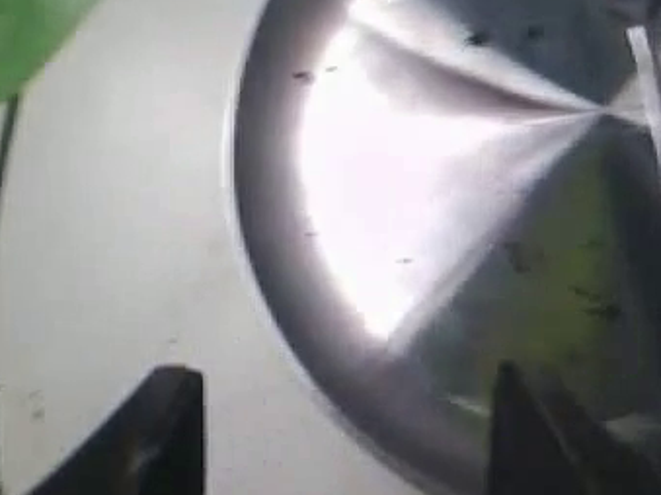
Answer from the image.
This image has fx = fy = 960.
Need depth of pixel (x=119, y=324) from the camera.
I'd say 350 mm.
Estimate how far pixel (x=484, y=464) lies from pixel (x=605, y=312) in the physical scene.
roughly 55 mm
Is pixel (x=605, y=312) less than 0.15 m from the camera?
no
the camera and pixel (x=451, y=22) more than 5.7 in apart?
yes
